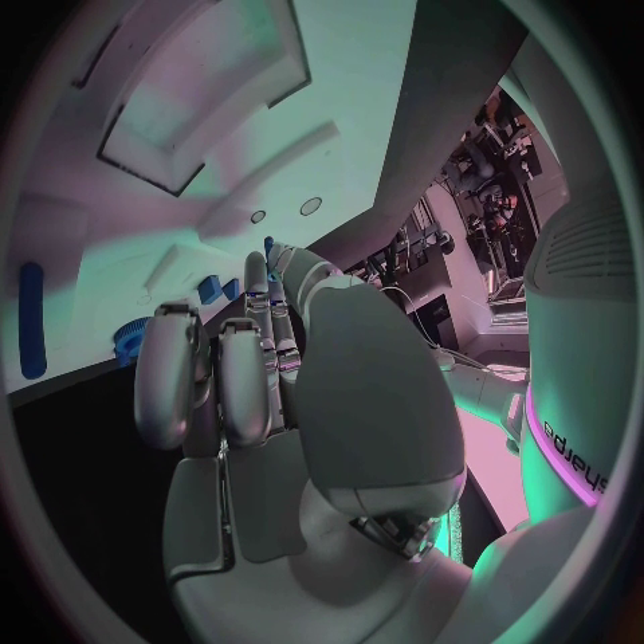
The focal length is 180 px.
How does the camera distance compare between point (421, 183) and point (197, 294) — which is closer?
point (197, 294)

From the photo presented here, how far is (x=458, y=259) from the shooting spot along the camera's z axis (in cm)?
234.1

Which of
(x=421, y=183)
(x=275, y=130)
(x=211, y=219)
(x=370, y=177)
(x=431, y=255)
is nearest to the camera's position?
(x=275, y=130)

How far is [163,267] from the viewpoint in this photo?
111 millimetres

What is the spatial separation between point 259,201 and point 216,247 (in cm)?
5.0

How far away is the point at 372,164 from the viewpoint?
14.2 centimetres

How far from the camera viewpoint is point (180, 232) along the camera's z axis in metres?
0.10

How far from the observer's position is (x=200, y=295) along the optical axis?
161mm

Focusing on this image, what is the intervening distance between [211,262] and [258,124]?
11.1cm

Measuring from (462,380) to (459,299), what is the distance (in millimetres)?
2945

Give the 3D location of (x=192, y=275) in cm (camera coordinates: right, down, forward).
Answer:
(-11.5, -3.4, 14.2)

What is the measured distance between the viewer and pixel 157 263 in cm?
10.3

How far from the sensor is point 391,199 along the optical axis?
0.815 feet

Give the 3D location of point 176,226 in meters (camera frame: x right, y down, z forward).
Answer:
(-0.092, -0.050, 0.091)

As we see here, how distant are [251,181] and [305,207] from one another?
6.4cm

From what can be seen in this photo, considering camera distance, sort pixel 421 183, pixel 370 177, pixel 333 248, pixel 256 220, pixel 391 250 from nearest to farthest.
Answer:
pixel 256 220
pixel 370 177
pixel 421 183
pixel 333 248
pixel 391 250

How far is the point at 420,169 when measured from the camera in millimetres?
191

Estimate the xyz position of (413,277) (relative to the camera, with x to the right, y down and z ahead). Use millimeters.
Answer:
(802, -294, 1353)

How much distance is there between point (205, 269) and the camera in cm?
14.8

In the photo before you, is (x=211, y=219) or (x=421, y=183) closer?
(x=211, y=219)

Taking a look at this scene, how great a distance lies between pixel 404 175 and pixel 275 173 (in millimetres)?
186

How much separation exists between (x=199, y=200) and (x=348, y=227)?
234mm

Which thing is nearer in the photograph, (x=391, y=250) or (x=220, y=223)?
(x=220, y=223)
